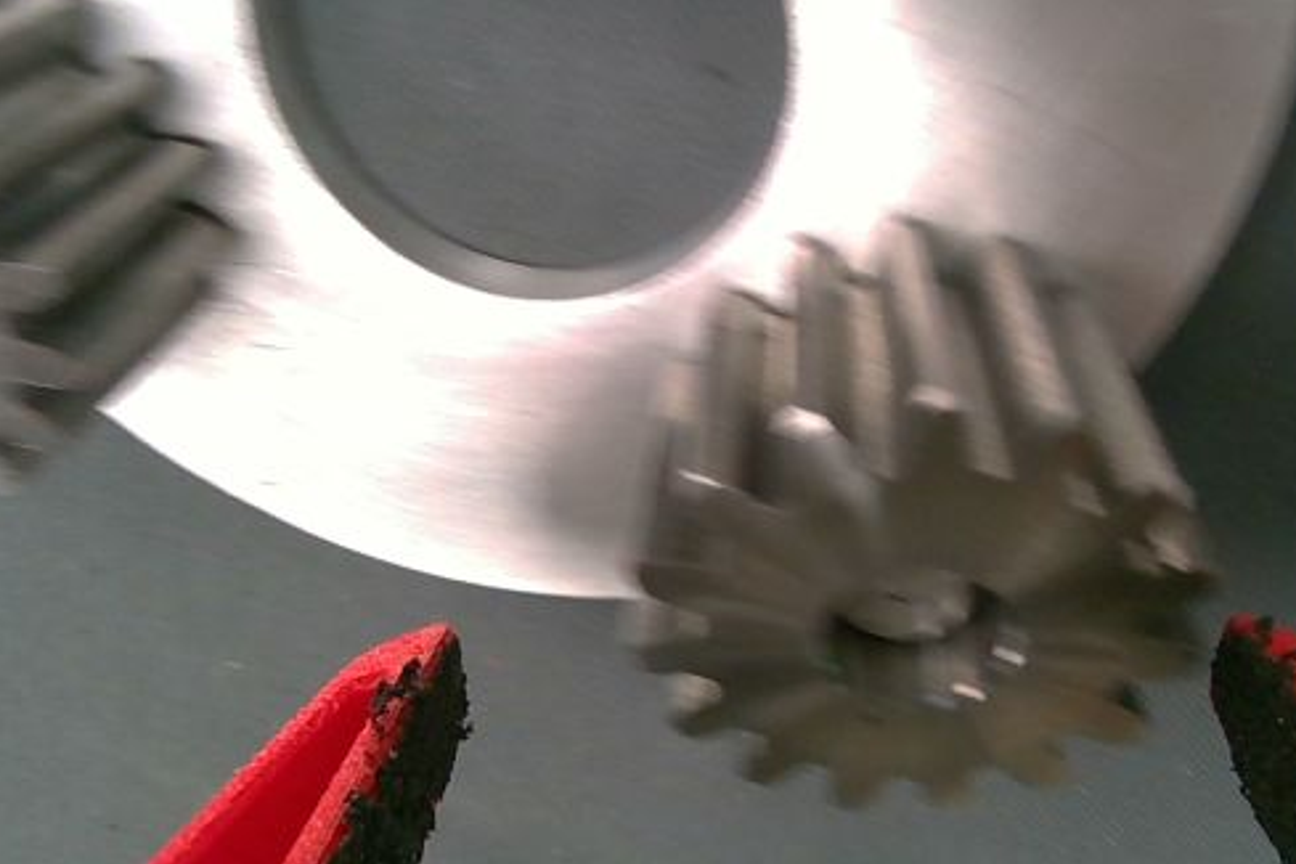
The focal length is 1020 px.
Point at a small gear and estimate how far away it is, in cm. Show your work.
Pixel: (920, 565)
Endpoints: (658, 474), (1204, 568)
Size in pixels = √((1204 - 658)² + (568 - 474)²) = 554 px
Real size ≈ 4.4 cm
Depth = focal length · real size / size in pixels = 1020 · 4.4 / 554 = 8.1 cm
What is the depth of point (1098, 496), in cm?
7.8
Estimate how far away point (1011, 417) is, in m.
0.08
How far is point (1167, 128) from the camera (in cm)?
9.3
